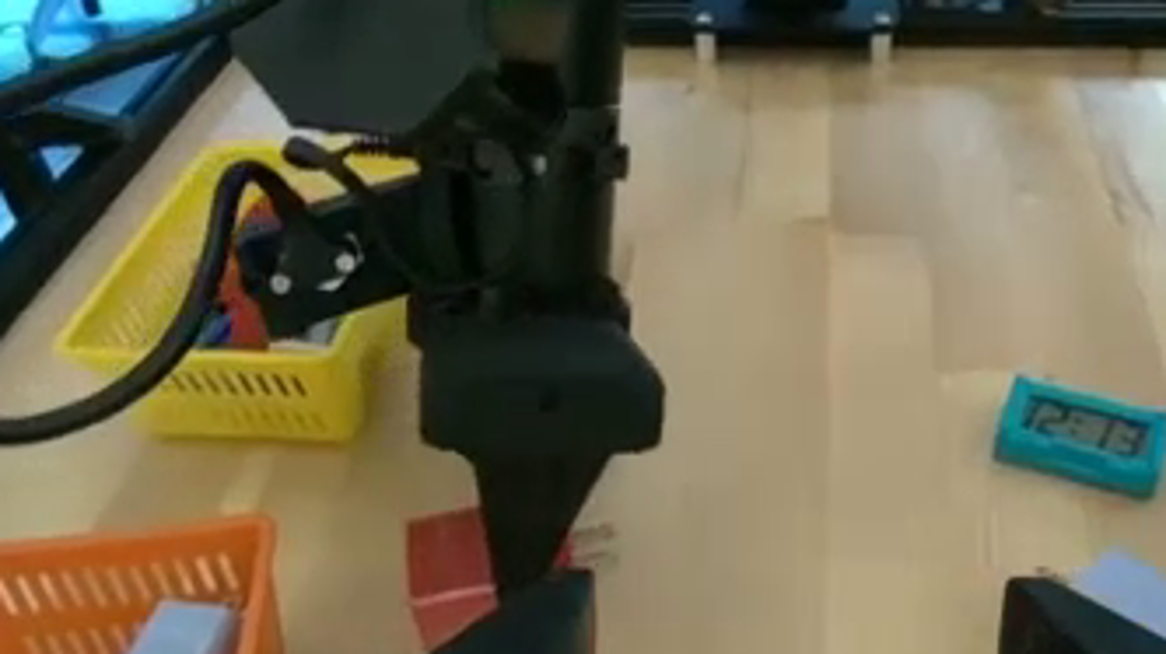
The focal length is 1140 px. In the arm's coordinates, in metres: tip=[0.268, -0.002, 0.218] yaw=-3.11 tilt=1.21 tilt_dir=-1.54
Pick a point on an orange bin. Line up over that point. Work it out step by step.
Orange bin: pixel (15, 620)
Spot straight below the gripper: below the picture
Gap right in the picture ≈ -0.235 m
Gap up in the picture ≈ 0.166 m
Picture right, in the arm's axes = (cos(yaw), sin(yaw)) = (cos(-3.11), sin(-3.11)) = (-1.000, -0.032)
Picture up, in the arm's axes = (-sin(yaw), cos(yaw)) = (0.032, -1.000)
Move = gap right × picture right + gap up × picture up = -0.235 × (-1.000, -0.032) + 0.166 × (0.032, -1.000) = (0.240, -0.158) m
New position = tip + move = (0.268, -0.002) + (0.240, -0.158) = (0.508, -0.160) m
Length of the move = √(0.240² + (-0.158)²) = 0.287 m
Lined up before moving (within 0.02 m)? 0.287 ≥ 0.02, so no
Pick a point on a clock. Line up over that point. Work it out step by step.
Clock: pixel (1080, 435)
Spot straight below the gripper: below the picture
Gap right in the picture ≈ 0.134 m
Gap up in the picture ≈ 0.255 m
Picture right, in the arm's axes = (cos(yaw), sin(yaw)) = (cos(-3.11), sin(-3.11)) = (-1.000, -0.032)
Picture up, in the arm's axes = (-sin(yaw), cos(yaw)) = (0.032, -1.000)
Move = gap right × picture right + gap up × picture up = 0.134 × (-1.000, -0.032) + 0.255 × (0.032, -1.000) = (-0.126, -0.259) m
New position = tip + move = (0.268, -0.002) + (-0.126, -0.259) = (0.142, -0.261) m
Length of the move = √((-0.126)² + (-0.259)²) = 0.288 m
Lined up before moving (within 0.02 m)? 0.288 ≥ 0.02, so no
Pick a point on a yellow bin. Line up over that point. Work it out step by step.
Yellow bin: pixel (239, 393)
Spot straight below the gripper: below the picture
Gap right in the picture ≈ -0.189 m
Gap up in the picture ≈ 0.268 m
Picture right, in the arm's axes = (cos(yaw), sin(yaw)) = (cos(-3.11), sin(-3.11)) = (-1.000, -0.032)
Picture up, in the arm's axes = (-sin(yaw), cos(yaw)) = (0.032, -1.000)
Move = gap right × picture right + gap up × picture up = -0.189 × (-1.000, -0.032) + 0.268 × (0.032, -1.000) = (0.198, -0.262) m
New position = tip + move = (0.268, -0.002) + (0.198, -0.262) = (0.466, -0.264) m
Length of the move = √(0.198² + (-0.262)²) = 0.328 m
Lined up before moving (within 0.02 m)? 0.328 ≥ 0.02, so no
